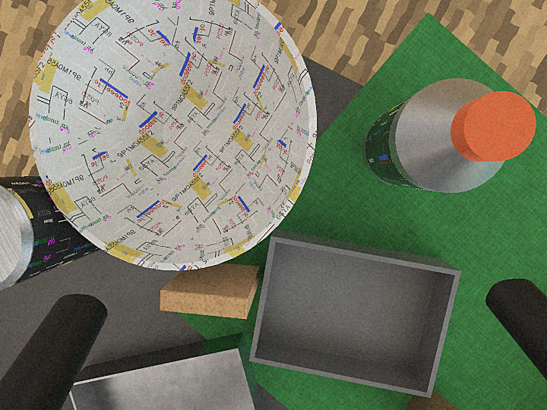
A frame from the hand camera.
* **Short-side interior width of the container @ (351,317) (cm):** 9.9 cm
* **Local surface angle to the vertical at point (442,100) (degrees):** 34 deg
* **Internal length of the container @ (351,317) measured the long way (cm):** 14.2 cm
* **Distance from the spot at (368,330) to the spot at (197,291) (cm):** 16.3 cm
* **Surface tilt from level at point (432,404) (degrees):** 79 deg
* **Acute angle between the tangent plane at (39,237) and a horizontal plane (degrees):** 90 deg
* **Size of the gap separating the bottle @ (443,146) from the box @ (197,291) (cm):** 12.9 cm
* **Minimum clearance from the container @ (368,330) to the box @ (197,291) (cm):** 0.5 cm
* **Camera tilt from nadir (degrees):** 7 deg
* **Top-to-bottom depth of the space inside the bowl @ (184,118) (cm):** 7.7 cm
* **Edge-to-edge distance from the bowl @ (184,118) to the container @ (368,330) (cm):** 2.4 cm
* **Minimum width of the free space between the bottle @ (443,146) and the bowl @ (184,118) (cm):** 4.3 cm
